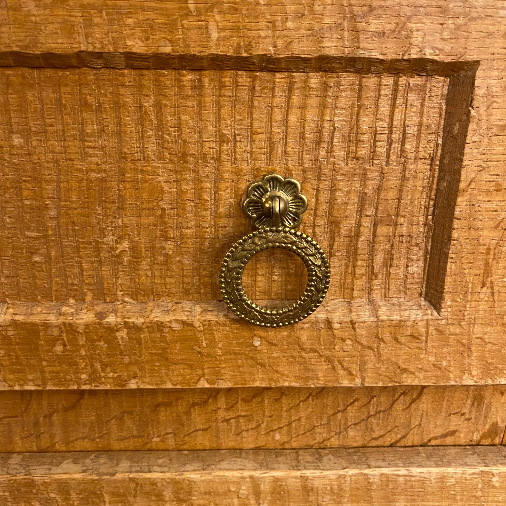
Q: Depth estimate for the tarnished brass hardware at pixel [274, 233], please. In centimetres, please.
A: 26.5 cm
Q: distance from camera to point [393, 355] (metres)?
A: 0.291 m
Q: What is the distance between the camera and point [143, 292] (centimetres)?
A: 28.5 cm
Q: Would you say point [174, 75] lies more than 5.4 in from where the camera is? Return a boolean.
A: true
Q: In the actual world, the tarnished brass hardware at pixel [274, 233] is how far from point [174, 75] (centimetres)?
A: 7.9 cm
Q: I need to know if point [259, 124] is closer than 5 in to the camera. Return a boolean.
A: false
